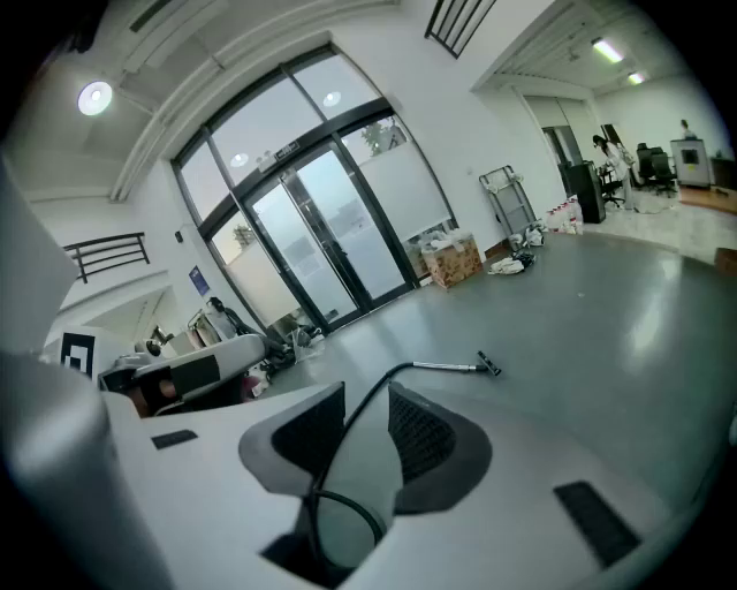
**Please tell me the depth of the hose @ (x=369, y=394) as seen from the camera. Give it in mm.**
1204mm

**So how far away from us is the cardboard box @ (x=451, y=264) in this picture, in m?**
1.958m

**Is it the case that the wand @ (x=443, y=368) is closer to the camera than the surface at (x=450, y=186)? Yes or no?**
Yes

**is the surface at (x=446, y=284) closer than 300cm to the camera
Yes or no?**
Yes

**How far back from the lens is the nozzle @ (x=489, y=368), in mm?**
834mm

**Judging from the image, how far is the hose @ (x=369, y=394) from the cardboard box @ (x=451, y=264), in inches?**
66.3in

